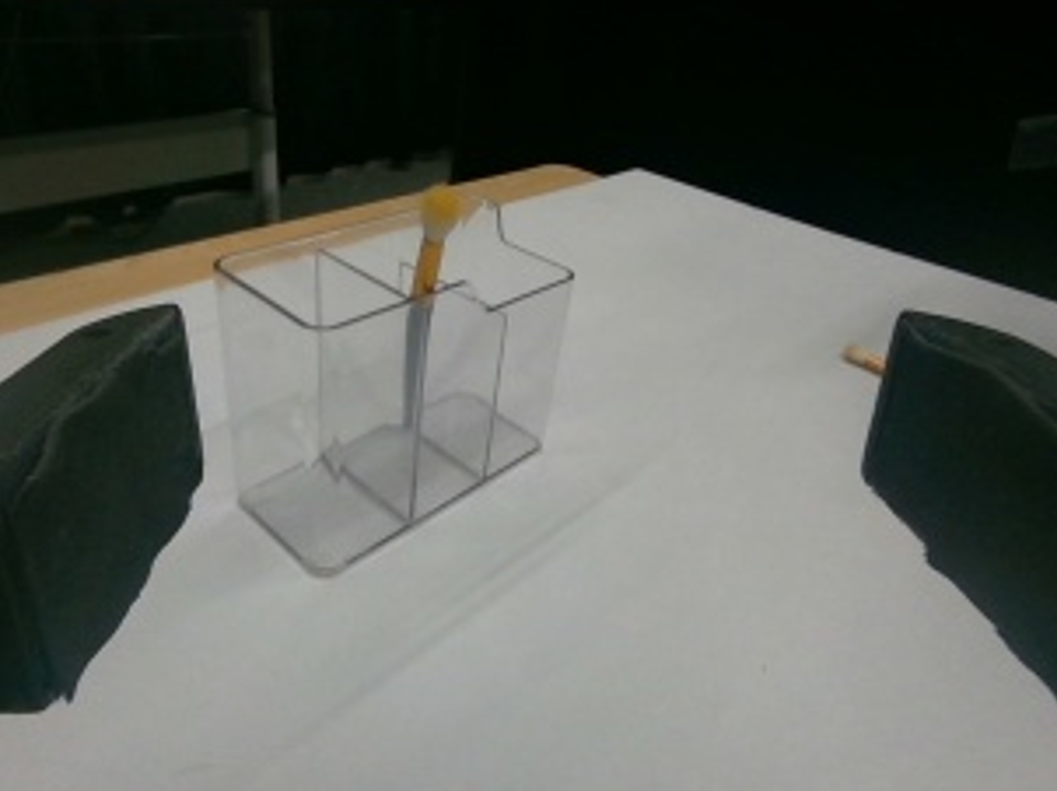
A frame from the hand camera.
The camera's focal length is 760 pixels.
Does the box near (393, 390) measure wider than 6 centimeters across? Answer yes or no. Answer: yes
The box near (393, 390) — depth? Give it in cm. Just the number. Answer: 25.0
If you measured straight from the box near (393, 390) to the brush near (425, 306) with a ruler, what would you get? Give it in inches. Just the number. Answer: 1.2
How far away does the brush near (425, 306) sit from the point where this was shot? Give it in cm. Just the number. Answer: 24.3
